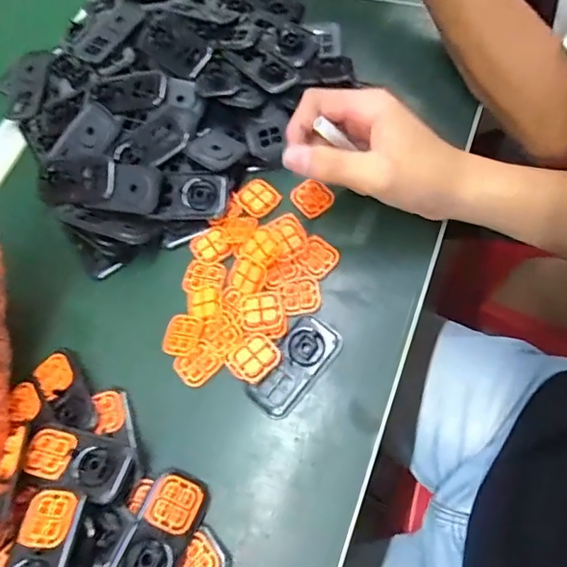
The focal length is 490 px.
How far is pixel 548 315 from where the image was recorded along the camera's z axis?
3.247 ft

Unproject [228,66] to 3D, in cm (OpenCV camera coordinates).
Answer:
(-5.0, -19.6, 44.6)

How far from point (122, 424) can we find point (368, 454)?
0.574 feet

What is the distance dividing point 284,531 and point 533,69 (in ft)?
1.24

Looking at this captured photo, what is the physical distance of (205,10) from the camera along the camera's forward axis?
0.48m

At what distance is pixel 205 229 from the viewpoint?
410mm

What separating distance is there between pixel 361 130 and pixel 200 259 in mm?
160

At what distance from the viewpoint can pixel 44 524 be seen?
0.984 ft

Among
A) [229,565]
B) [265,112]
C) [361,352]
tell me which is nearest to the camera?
[229,565]

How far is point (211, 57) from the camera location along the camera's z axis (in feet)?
1.46

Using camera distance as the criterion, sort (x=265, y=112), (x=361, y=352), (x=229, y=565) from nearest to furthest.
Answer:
(x=229, y=565), (x=361, y=352), (x=265, y=112)

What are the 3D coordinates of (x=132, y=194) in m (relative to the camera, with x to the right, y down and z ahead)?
(-0.125, -0.074, 0.408)

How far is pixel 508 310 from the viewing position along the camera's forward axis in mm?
1009

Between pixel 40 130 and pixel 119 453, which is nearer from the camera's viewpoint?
pixel 119 453

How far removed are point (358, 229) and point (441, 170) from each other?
88mm

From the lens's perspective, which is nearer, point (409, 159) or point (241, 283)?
point (409, 159)

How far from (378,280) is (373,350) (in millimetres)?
55

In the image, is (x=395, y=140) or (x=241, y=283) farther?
(x=241, y=283)

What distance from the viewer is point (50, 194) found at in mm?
428

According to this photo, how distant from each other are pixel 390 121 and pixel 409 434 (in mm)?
319

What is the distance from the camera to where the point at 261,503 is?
1.084 ft

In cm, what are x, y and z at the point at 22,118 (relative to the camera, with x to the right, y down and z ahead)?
(-25.3, -15.9, 47.7)

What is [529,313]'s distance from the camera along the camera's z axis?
100.1 centimetres
